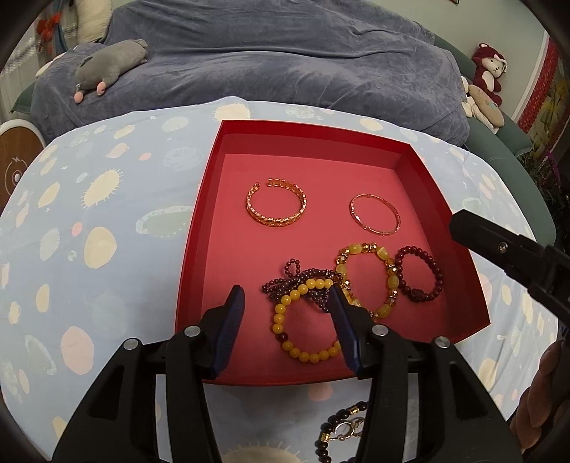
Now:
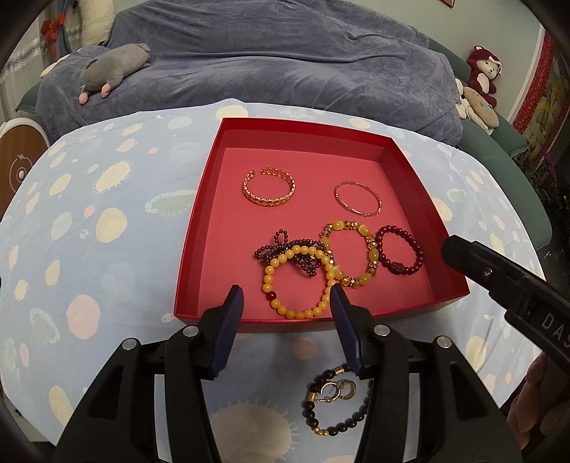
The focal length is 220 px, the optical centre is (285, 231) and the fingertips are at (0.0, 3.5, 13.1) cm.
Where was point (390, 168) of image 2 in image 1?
[407, 178]
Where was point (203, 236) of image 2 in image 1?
[202, 258]
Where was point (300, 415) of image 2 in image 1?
[313, 453]
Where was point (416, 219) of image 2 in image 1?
[436, 237]
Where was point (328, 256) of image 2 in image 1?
[345, 288]
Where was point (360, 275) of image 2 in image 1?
[379, 307]
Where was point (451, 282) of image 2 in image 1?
[471, 308]
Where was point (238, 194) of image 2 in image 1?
[241, 211]
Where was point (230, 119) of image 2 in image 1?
[231, 121]
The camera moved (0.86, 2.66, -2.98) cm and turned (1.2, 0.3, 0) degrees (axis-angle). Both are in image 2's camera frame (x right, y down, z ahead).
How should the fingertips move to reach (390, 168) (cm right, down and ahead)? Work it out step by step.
Match in image 1: (407, 178)
Lens distortion: too large to triangulate
Depth ≈ 28.6 cm
Right of the camera ≈ 15.3 cm
Down from the camera ≈ -9.1 cm
From the fingertips = (right, down, depth) - fingertips = (15.3, -9.1, 28.6) - (0.0, 3.5, 13.1) = (15.3, -12.6, 15.5) cm
Between the fingers? no
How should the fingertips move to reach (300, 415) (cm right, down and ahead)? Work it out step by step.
Match in image 1: (313, 453)
Lens distortion: too large to triangulate
Depth ≈ 12.3 cm
Right of the camera ≈ 1.2 cm
Down from the camera ≈ 14.0 cm
From the fingertips = (right, down, depth) - fingertips = (1.2, 14.0, 12.3) - (0.0, 3.5, 13.1) = (1.2, 10.5, -0.8) cm
Between the fingers? no
